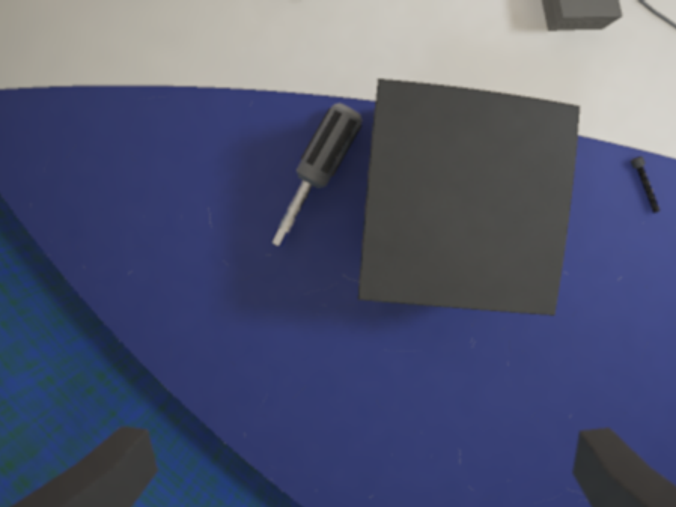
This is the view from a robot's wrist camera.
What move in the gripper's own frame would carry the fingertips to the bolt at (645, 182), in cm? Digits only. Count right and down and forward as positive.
17.0, -5.8, 20.2

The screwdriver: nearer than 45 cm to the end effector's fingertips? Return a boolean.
true

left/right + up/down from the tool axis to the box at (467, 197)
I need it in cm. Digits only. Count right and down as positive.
3.9, -4.9

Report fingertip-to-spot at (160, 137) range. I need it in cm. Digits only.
26.7

